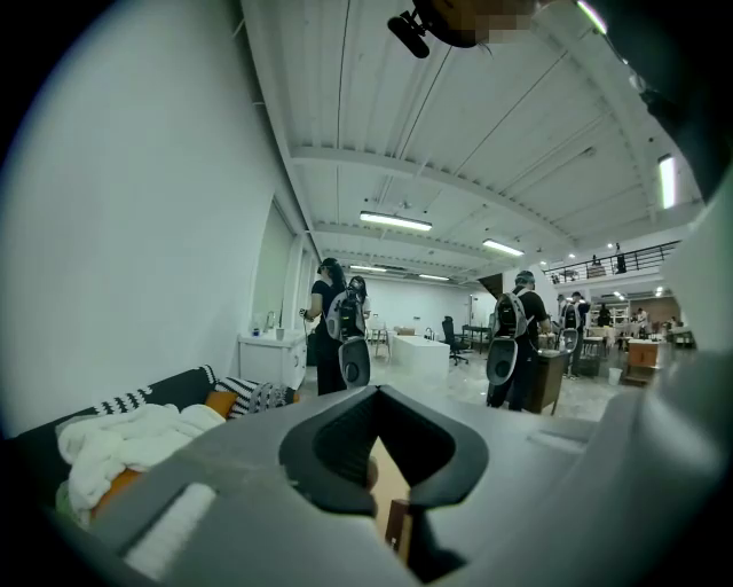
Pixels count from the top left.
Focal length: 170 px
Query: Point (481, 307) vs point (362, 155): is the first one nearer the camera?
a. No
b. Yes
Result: a
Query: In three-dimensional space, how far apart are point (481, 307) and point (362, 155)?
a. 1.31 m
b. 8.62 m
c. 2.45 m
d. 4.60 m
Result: d
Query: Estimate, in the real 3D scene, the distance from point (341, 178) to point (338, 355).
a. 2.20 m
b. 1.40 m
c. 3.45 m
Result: a
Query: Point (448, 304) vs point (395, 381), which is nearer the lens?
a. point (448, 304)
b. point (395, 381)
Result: b
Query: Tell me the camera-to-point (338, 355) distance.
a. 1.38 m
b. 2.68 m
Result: a
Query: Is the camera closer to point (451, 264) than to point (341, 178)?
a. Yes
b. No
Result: b
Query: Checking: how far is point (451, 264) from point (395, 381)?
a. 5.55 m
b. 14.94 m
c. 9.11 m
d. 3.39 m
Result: d
